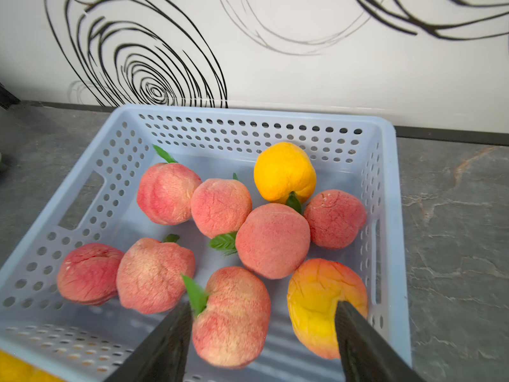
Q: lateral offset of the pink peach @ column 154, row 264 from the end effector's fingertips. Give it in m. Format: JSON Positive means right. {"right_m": -0.104}
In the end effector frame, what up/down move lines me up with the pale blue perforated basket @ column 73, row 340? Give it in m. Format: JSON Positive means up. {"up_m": -0.116}
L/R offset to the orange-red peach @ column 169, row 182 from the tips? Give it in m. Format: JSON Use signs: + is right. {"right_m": -0.105}
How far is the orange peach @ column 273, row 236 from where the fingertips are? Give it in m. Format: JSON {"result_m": 0.093}
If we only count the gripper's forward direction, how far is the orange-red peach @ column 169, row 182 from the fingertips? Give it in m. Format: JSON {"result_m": 0.150}
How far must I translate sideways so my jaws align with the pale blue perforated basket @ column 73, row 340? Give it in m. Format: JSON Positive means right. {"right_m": -0.176}
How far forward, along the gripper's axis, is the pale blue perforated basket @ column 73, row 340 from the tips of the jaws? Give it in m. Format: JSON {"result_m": 0.054}
